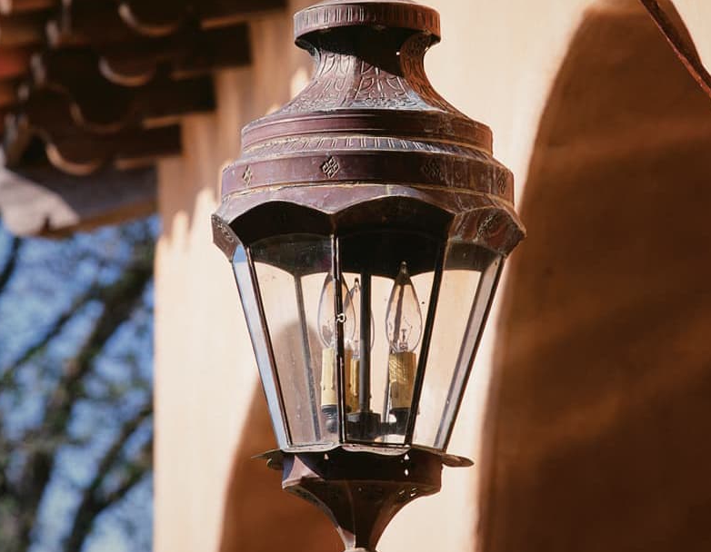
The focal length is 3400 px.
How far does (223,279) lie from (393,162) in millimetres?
6478

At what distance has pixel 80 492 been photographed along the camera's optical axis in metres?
26.5

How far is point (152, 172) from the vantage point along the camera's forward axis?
1347cm

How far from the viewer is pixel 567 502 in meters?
7.83

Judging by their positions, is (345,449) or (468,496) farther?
(468,496)

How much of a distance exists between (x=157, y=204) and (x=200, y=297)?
6.02 ft

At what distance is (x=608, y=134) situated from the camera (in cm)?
721

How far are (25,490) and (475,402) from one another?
18.8m

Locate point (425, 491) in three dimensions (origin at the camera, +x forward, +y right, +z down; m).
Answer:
(4.86, 0.10, 0.31)

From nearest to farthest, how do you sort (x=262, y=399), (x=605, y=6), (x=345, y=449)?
(x=345, y=449) < (x=605, y=6) < (x=262, y=399)

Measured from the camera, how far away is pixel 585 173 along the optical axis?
7340mm

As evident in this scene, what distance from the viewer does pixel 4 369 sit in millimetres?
27128

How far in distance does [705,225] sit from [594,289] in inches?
13.0

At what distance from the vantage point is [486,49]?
25.3 ft

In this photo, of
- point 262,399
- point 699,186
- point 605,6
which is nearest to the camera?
point 605,6

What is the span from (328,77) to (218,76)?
23.0 ft

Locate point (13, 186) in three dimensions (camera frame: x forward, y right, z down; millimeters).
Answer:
(13433, -1351, -354)

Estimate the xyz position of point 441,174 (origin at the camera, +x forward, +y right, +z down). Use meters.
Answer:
(4.70, 0.12, -0.14)

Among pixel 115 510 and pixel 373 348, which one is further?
pixel 115 510

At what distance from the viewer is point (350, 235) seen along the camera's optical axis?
468 centimetres

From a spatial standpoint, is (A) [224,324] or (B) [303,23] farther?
(A) [224,324]

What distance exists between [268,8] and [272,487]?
5.18 feet

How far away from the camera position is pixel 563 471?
25.5 feet
